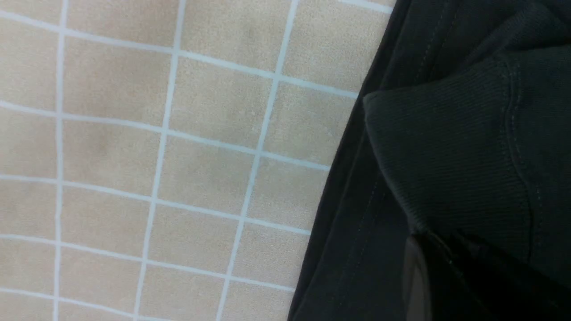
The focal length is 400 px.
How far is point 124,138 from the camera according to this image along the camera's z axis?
201 millimetres

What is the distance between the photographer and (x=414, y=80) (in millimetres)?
182

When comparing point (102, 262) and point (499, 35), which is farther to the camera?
point (102, 262)

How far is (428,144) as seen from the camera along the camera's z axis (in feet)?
0.495

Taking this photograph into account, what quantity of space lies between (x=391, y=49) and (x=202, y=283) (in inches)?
6.35

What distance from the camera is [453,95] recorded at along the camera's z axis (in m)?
0.157

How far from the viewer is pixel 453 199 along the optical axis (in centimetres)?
14.0

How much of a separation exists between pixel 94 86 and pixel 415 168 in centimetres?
15.1

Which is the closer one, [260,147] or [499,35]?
[499,35]

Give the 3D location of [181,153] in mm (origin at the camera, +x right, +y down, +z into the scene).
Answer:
(-53, -6, 203)

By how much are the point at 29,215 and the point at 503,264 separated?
22.6cm

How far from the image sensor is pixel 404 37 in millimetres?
178

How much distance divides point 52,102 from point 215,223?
99 mm

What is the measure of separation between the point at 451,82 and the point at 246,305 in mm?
164

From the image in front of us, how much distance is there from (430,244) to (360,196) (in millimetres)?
101

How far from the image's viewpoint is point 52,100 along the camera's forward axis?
7.71 inches

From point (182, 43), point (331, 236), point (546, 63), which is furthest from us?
point (331, 236)

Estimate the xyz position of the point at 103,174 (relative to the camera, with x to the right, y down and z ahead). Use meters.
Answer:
(-0.095, 0.005, 0.208)

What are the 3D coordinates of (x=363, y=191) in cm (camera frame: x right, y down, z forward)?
(3.9, 1.3, 20.6)

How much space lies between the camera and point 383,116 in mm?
161

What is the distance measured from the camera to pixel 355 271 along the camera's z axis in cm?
22.3

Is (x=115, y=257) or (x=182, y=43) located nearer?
(x=182, y=43)

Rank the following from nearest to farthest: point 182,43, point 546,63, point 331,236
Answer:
point 546,63 → point 182,43 → point 331,236
